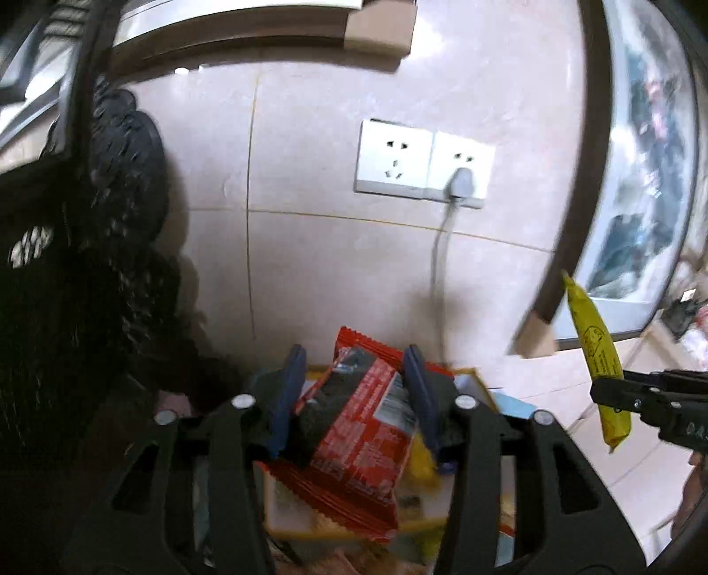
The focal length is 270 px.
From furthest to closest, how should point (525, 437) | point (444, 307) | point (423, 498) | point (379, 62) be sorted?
point (444, 307) > point (423, 498) > point (379, 62) > point (525, 437)

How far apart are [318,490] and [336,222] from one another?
0.965 ft

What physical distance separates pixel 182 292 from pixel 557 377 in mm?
833

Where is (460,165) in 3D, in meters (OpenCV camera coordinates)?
(0.130, -0.145, 0.283)

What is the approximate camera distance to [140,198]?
21.6cm

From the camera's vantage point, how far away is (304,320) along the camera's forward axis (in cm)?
40.6

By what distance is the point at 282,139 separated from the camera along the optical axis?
0.894 ft

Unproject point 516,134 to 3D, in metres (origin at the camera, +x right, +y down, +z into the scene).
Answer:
(0.213, -0.196, 0.263)

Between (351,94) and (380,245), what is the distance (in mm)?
189

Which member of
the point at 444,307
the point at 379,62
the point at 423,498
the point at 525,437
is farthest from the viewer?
the point at 444,307

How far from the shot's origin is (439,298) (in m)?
0.386

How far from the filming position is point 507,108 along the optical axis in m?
0.245

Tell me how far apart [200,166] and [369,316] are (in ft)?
1.035

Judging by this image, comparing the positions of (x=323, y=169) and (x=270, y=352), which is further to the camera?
(x=270, y=352)

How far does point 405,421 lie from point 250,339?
37.8 cm

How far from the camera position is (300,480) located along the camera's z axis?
7.6 centimetres

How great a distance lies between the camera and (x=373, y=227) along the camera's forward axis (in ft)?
1.087

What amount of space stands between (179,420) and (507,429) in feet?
0.338

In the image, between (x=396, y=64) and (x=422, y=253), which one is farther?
(x=422, y=253)

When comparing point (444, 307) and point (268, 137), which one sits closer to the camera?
point (268, 137)

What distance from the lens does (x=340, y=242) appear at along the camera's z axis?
0.341m

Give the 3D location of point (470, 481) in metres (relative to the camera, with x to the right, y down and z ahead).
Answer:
(0.028, 0.046, 0.048)

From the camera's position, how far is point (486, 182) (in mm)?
296
